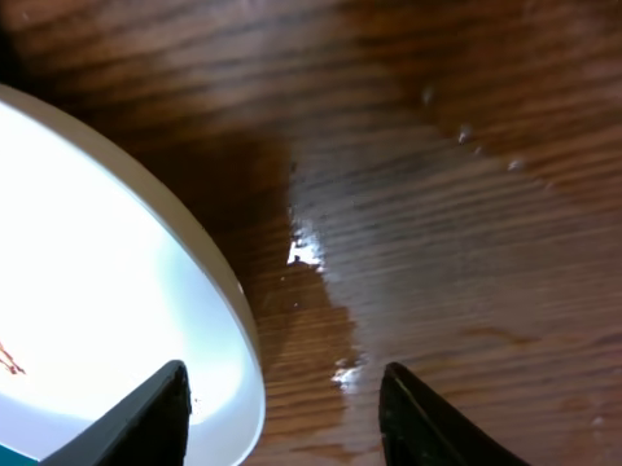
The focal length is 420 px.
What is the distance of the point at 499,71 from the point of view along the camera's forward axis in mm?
120

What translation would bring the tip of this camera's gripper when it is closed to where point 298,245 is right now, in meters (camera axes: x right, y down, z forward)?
(0.002, -0.030, 0.060)

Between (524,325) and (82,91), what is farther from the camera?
(524,325)

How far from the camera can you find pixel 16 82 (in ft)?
0.417

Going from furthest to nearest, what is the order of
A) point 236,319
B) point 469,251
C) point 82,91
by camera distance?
1. point 469,251
2. point 82,91
3. point 236,319

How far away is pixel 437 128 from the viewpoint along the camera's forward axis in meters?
0.129

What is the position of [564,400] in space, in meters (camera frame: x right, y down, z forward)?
(0.110, 0.073, 0.190)

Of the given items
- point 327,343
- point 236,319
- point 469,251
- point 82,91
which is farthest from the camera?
point 327,343

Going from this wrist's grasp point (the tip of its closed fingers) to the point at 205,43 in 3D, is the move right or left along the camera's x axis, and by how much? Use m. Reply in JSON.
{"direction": "left", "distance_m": 0.024}

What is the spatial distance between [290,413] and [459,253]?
0.386 feet

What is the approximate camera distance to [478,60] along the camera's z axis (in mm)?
118

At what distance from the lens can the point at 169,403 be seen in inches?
3.11

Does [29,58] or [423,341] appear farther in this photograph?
[423,341]

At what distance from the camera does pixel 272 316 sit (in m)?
0.174

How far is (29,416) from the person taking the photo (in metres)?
0.199

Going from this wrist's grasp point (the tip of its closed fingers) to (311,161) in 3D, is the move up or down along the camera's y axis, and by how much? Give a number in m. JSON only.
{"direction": "up", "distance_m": 0.058}

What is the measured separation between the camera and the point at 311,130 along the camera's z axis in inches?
5.17

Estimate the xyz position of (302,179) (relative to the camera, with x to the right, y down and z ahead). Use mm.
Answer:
(-3, -18, 140)

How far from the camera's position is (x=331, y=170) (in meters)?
0.138

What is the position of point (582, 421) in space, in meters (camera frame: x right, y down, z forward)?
(0.122, 0.085, 0.197)

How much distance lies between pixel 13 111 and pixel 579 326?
7.73 inches

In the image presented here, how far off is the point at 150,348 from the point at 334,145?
11.6cm

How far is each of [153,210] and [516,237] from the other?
119 mm

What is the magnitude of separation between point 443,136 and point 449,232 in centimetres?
3.5

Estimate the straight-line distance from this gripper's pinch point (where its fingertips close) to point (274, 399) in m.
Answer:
0.119
